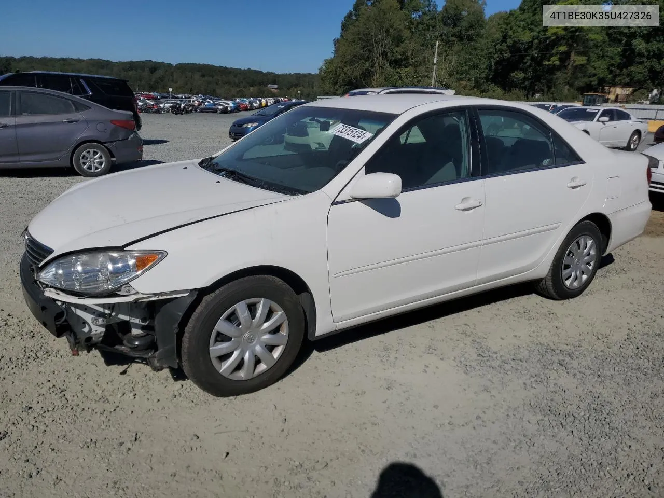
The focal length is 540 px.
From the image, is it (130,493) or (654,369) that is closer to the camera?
(130,493)

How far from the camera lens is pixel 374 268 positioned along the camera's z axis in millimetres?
3299

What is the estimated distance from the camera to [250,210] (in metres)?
2.94

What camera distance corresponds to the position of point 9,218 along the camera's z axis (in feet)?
21.5

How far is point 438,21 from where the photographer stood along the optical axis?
248 feet

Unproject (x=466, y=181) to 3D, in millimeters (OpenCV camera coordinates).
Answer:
(914, -458, 3662)

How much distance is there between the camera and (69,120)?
9250 mm

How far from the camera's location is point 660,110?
37.5 m

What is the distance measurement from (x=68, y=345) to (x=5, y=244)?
8.85 feet

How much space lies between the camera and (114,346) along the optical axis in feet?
9.56

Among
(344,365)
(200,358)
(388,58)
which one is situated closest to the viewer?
(200,358)

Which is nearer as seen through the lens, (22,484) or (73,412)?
(22,484)

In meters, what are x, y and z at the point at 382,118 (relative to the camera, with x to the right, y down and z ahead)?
(0.34, -0.87, 3.60)

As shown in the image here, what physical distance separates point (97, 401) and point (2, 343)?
103cm

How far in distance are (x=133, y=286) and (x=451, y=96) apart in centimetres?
269

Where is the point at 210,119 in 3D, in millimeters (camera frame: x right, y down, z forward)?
(-7469, -7981, 33125)

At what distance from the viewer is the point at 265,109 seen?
69.8 ft

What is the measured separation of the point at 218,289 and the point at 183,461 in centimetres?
85

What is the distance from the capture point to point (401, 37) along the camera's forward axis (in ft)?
188

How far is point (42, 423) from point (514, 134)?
3.65 metres

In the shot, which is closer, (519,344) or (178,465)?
(178,465)

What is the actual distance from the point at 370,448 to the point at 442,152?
2020mm

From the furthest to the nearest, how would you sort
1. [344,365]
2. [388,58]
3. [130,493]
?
[388,58], [344,365], [130,493]
